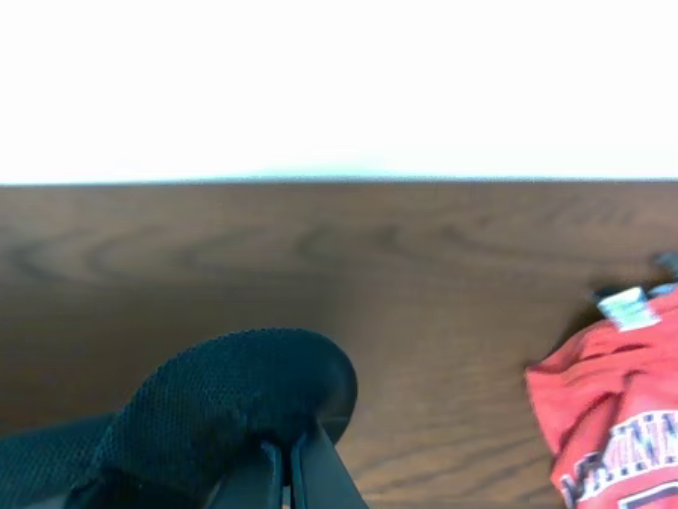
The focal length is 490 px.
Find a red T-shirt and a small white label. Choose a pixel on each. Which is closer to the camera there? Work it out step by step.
Red T-shirt: at (653, 394), depth ≈ 41.0 cm
Small white label: at (625, 308), depth ≈ 45.4 cm
Compare the depths: 41.0 < 45.4
Answer: red T-shirt
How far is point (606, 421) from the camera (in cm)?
41.8
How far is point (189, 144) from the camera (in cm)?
54.3
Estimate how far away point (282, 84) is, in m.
0.457
